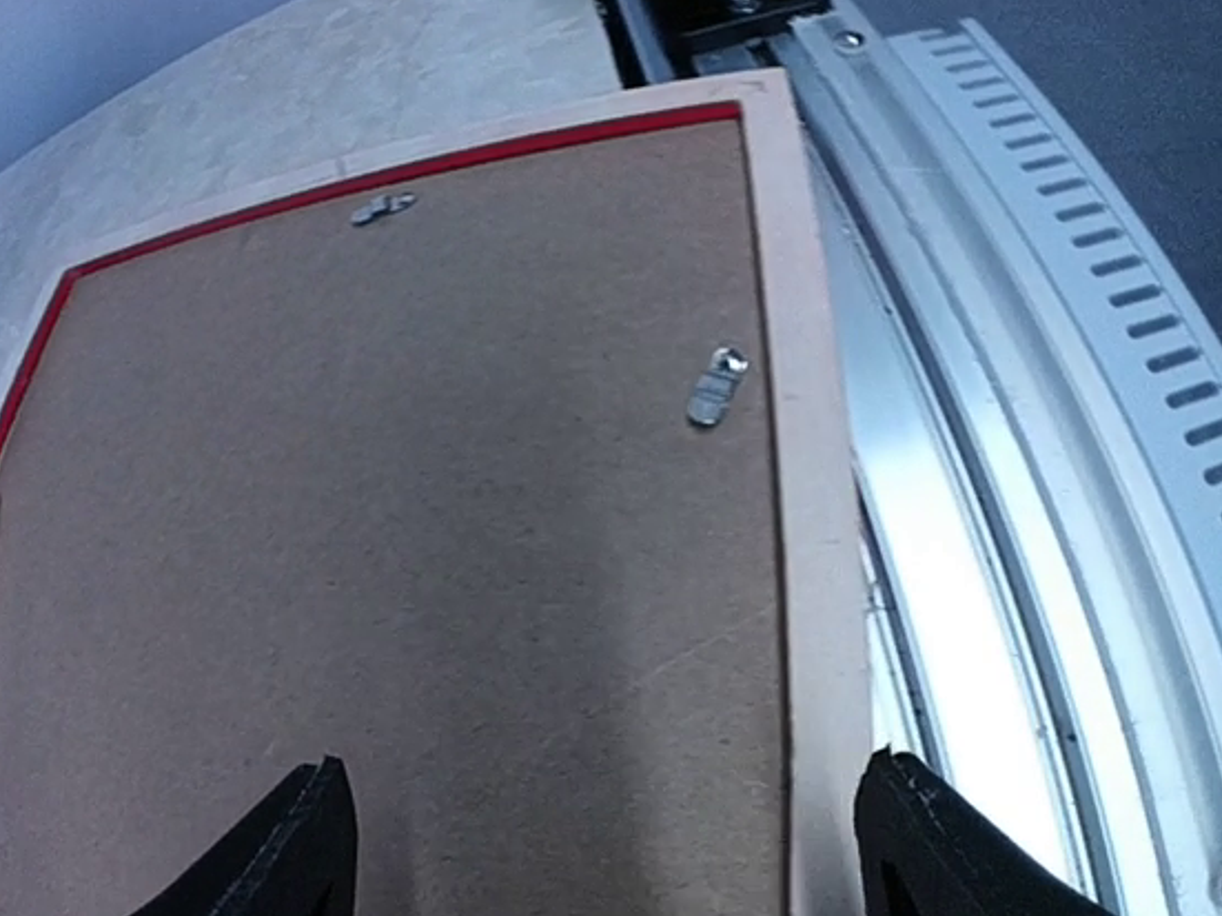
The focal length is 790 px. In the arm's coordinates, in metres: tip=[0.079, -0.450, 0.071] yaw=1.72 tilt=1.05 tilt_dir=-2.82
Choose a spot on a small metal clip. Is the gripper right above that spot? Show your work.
Small metal clip: at (728, 369)
Spot straight below the gripper: (684, 822)
Error right in the picture ≈ 0.018 m
Error up in the picture ≈ 0.104 m
Picture right, in the arm's axes = (cos(yaw), sin(yaw)) = (cos(1.72), sin(1.72)) = (-0.149, 0.989)
Picture up, in the arm's axes = (-sin(yaw), cos(yaw)) = (-0.989, -0.149)
Move = error right × picture right + error up × picture up = 0.018 × (-0.149, 0.989) + 0.104 × (-0.989, -0.149) = (-0.106, 0.002) m
Goal = tip + move = (0.079, -0.450) + (-0.106, 0.002) = (-0.027, -0.448) m
Distance to move = √((-0.106)² + 0.002²) = 0.106 m
Lined up (within 0.02 m)? 0.106 ≥ 0.02, so no
